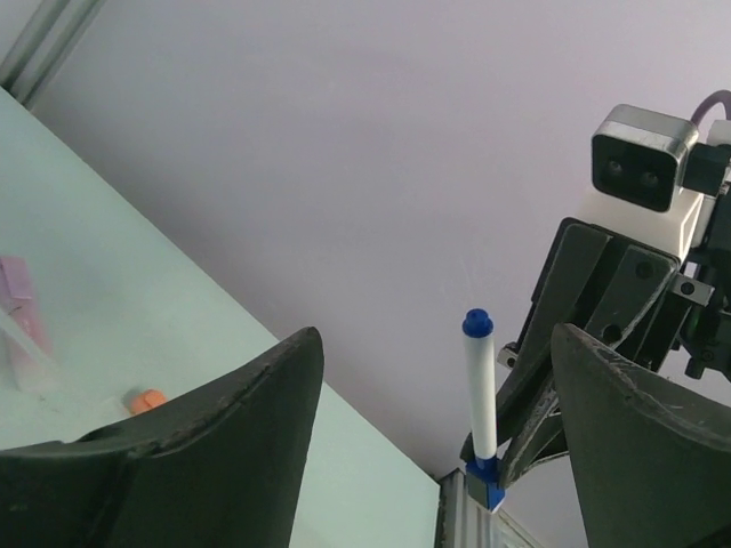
Figure out whether the pink highlighter lies left or right of the hand.
Answer: left
Along the approach direction, how far is the pink highlighter past the fingertips? In cm, please. No need to be exact. Leave out the unit.
Answer: 14
